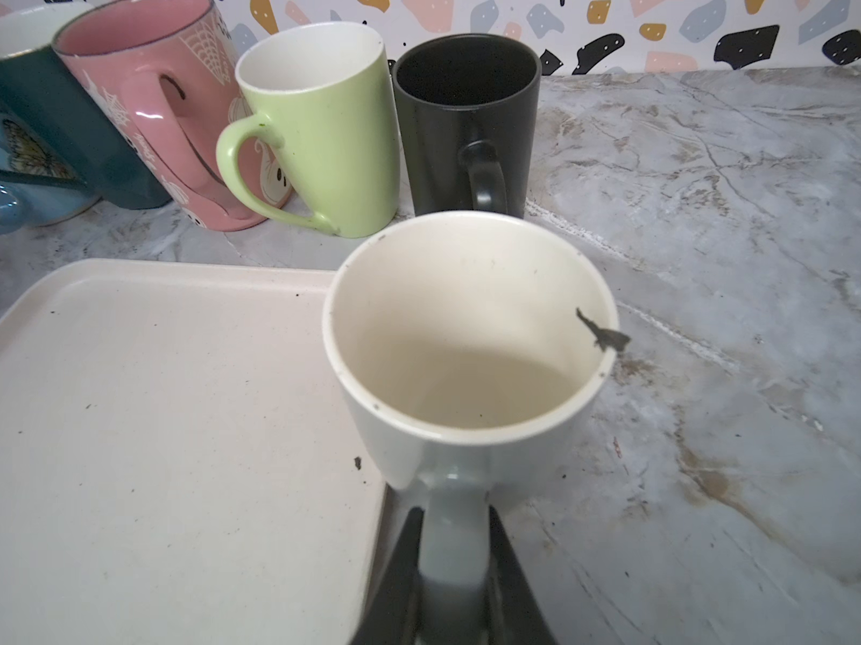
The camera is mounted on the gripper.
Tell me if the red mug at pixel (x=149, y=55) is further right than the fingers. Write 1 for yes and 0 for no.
0
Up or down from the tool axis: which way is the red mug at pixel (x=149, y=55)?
In the tool frame, pointing straight at the red mug at pixel (x=149, y=55) requires the gripper to move up.
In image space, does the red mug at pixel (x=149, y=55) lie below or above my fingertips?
The red mug at pixel (x=149, y=55) appears above the fingertips in the photo.
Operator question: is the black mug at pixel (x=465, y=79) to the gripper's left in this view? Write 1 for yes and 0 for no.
0
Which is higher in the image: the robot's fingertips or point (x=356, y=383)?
Point (x=356, y=383) is higher in the image.
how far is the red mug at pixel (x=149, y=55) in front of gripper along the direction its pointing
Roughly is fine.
The red mug at pixel (x=149, y=55) is 16 centimetres ahead.
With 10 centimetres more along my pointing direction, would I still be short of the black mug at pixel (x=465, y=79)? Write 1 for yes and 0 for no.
1
